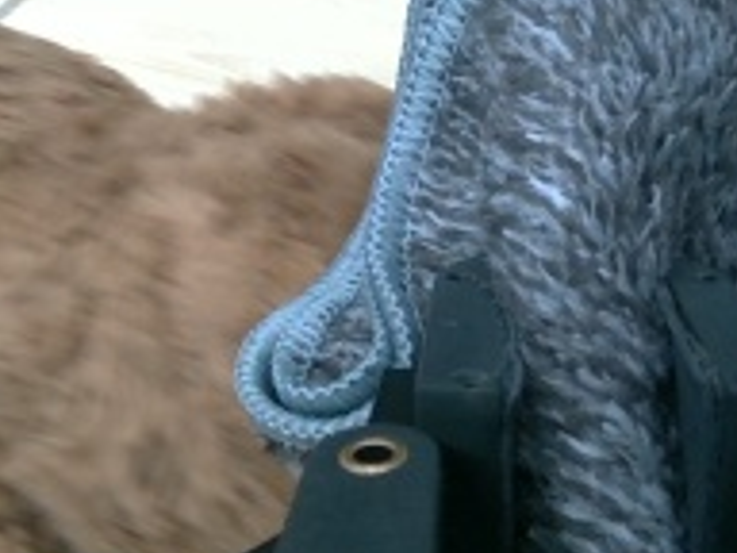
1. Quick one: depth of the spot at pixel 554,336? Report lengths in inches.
about 3.4 inches
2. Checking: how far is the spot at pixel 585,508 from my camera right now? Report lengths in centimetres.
about 8.1 centimetres
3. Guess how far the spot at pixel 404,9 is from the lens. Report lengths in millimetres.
about 406 millimetres
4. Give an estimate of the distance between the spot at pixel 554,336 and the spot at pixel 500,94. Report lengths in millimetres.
about 27 millimetres
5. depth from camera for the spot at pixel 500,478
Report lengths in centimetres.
about 7.4 centimetres
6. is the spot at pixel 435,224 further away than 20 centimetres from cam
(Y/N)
N
